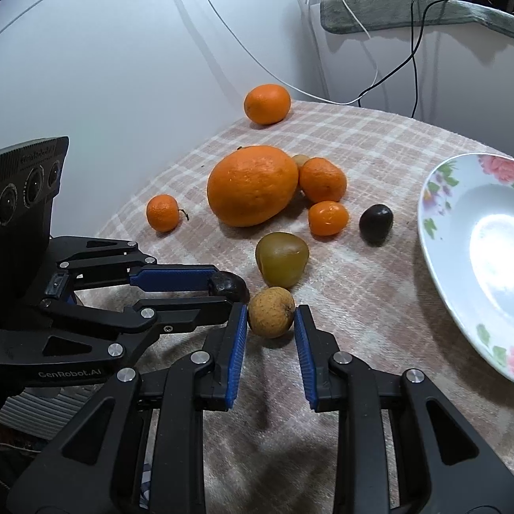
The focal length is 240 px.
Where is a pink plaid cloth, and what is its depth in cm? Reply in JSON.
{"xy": [269, 452], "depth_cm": 9.2}
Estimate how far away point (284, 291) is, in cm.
13.0
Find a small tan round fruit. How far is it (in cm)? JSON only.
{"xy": [271, 307], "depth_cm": 12.0}
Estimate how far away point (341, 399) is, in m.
0.065
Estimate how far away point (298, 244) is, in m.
0.143
